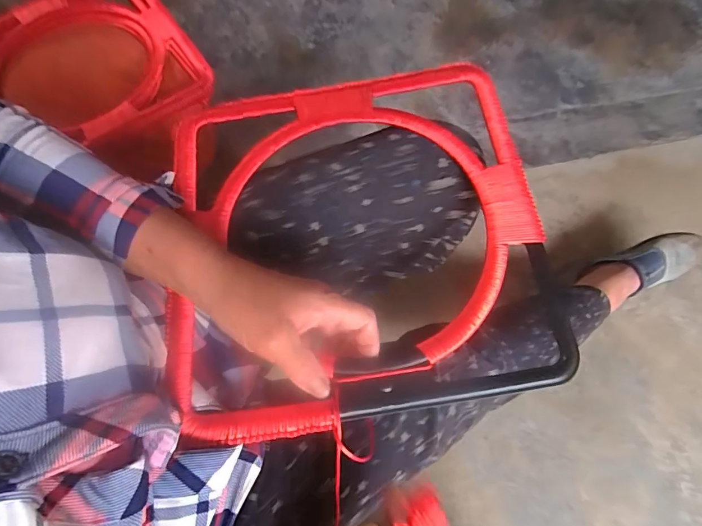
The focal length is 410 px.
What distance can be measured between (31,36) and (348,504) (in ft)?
2.761

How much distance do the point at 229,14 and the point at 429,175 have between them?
101.8cm

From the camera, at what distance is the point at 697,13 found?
106.4 centimetres

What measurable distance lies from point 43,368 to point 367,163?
0.952 ft

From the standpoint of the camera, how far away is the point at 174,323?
33.2 cm

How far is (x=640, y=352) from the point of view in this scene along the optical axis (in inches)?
29.67

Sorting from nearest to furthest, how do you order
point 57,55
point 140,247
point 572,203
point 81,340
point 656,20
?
1. point 81,340
2. point 140,247
3. point 57,55
4. point 572,203
5. point 656,20

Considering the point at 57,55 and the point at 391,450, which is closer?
the point at 391,450

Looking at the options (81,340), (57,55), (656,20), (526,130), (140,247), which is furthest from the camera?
(656,20)

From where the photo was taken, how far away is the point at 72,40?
2.253 feet

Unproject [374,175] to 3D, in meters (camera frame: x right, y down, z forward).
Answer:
(0.022, -0.083, 0.390)

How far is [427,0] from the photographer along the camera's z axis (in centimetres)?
112.8

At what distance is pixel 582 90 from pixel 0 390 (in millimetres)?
1187

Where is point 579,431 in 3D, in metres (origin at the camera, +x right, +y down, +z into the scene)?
(0.399, 0.294, 0.717)

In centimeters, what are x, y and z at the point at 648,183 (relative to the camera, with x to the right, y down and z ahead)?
(62.1, -16.5, 85.6)

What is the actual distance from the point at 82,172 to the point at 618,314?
34.13 inches

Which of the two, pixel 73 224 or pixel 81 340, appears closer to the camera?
pixel 81 340

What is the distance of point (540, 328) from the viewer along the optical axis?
0.589m

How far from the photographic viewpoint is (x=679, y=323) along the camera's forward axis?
0.766m

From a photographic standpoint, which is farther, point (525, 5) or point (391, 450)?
point (525, 5)

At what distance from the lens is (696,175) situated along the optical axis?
0.853m

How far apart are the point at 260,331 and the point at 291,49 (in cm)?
100.8

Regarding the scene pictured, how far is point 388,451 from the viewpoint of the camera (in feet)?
1.281
